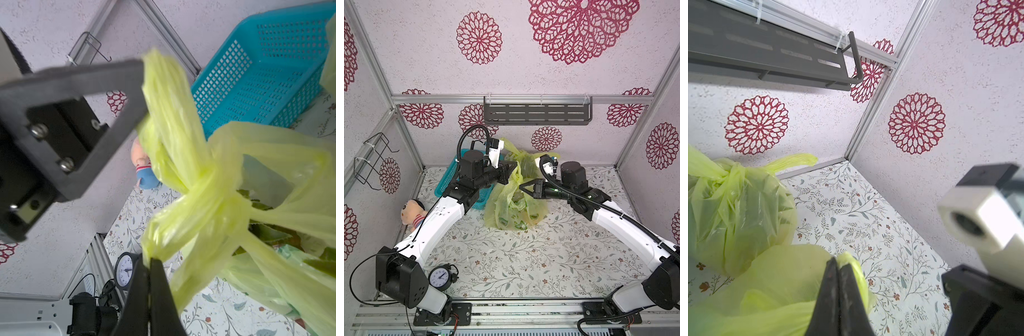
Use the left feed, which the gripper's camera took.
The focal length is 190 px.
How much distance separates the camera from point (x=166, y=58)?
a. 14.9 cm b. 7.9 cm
b
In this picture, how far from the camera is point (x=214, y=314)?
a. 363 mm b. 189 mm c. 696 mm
a
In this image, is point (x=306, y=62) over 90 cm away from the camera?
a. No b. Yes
a
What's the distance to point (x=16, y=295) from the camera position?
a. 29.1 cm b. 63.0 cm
b
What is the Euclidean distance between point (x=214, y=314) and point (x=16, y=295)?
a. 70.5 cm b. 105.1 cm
a
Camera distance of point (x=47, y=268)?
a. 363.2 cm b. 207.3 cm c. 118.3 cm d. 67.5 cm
d
